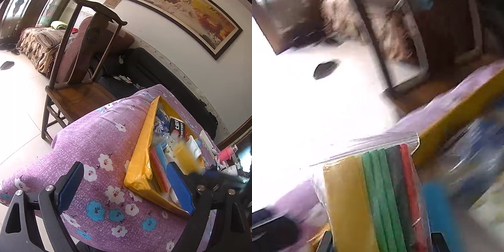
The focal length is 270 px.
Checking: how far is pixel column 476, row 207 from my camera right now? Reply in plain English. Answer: It's roughly 16.5 cm from the lens.
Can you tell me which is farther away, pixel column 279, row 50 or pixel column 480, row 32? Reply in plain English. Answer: The more distant is pixel column 279, row 50.
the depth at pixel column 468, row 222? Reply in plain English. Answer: Roughly 16.7 cm.
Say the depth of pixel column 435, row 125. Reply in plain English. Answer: Around 20.6 cm.
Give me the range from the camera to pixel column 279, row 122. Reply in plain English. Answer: Pixel column 279, row 122 sits about 173.0 cm away.
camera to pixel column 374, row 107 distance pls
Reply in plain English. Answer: It's about 153.6 cm away.
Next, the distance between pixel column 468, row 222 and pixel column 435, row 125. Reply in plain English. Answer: They're about 7.9 cm apart.
